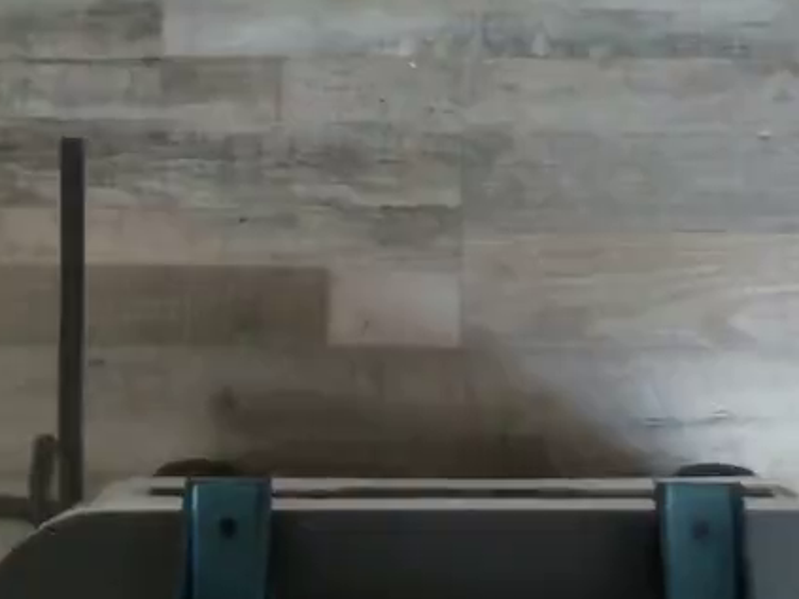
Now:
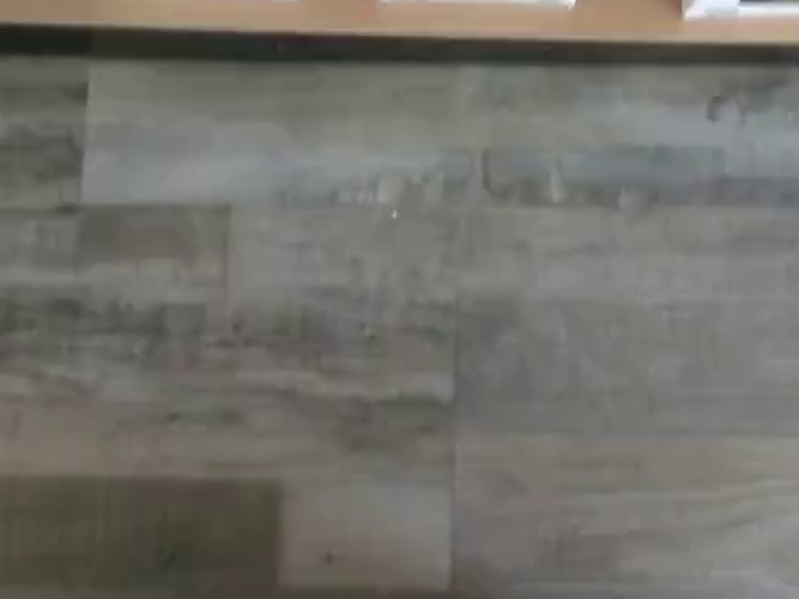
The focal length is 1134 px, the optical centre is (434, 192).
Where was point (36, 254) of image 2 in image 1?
[130, 95]
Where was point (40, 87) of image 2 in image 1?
out of view
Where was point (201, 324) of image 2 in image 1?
[261, 150]
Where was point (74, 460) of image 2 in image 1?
[167, 254]
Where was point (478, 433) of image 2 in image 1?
[479, 233]
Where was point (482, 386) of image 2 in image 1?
[482, 197]
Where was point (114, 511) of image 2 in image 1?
[199, 292]
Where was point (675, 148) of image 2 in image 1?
[635, 10]
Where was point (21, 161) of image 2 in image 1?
[115, 22]
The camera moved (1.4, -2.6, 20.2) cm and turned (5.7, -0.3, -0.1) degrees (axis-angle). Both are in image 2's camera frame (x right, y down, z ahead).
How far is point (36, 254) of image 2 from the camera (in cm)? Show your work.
Match in image 1: (130, 95)
Lens distortion: small
Corrected for the turn = (130, 95) rotated by (-5.7, 0.3, 0.1) degrees = (137, 208)
Disparity in x = 137 - 36 = 101 px
Pixels from centre = 137 - 434 = -297 px
Depth = (focal length * move right - pixels from centre * move ahead) / disparity = (1134 * 1.4 - (-297) * 20.2) / 101 = (1587.6 - (-5999.4)) / 101 = 7587 / 101 = 75.1 cm
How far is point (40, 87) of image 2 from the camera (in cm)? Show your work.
Match in image 1: out of view, so can't triangulate
Depth by eye ~ 76.3 cm
